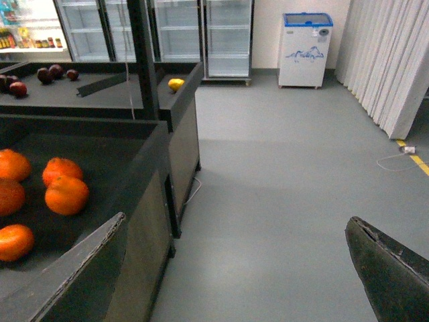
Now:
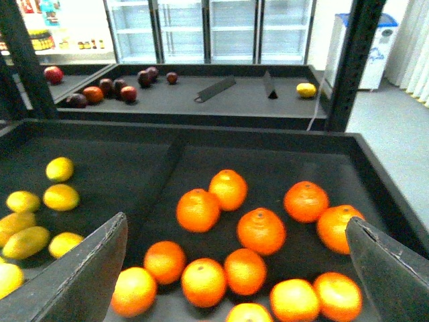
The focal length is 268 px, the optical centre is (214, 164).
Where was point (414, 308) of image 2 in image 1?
on the gripper
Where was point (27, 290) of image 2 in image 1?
on the gripper
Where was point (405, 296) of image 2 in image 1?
on the gripper
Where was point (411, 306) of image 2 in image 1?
on the gripper
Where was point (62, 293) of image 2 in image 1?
on the gripper
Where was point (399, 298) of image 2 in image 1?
on the gripper
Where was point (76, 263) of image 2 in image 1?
on the gripper
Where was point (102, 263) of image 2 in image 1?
on the gripper
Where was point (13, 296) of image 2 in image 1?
on the gripper
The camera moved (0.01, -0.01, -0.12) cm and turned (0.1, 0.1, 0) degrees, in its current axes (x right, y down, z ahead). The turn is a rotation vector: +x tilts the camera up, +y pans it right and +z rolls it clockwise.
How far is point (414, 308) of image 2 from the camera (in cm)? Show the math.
In image 1: it moves with the camera, so can't triangulate
Depth by eye ≈ 7.0 cm
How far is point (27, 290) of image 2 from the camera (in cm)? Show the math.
In image 1: it moves with the camera, so can't triangulate
Depth by eye ≈ 6.3 cm
